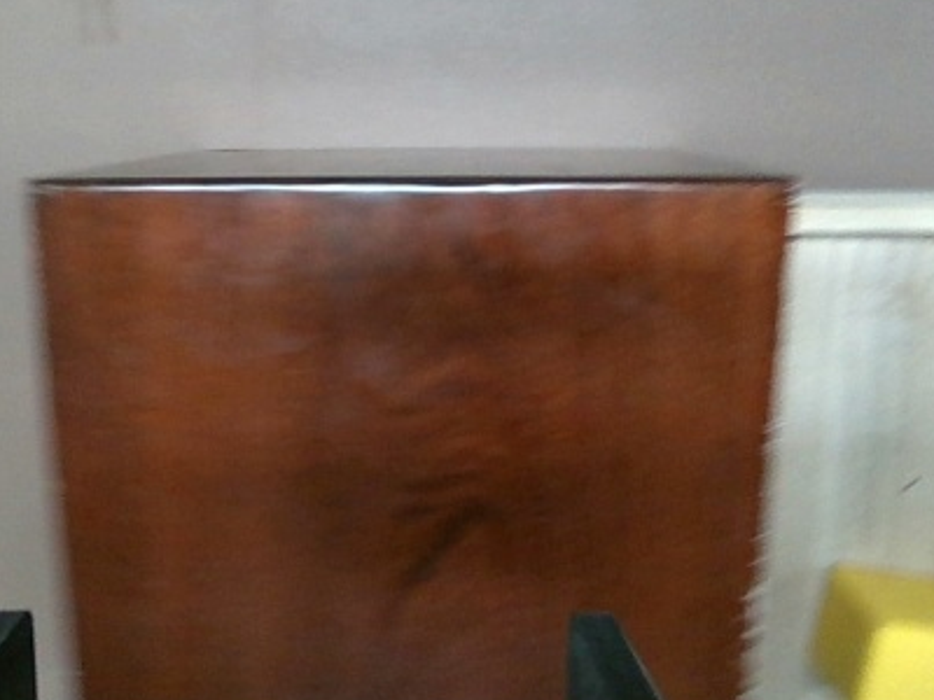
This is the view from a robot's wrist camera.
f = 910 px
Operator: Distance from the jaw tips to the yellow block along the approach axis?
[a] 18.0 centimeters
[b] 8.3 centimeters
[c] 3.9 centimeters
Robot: a
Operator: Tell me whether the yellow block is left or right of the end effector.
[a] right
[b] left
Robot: a
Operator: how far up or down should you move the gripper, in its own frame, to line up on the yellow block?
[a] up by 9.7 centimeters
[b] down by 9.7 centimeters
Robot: b
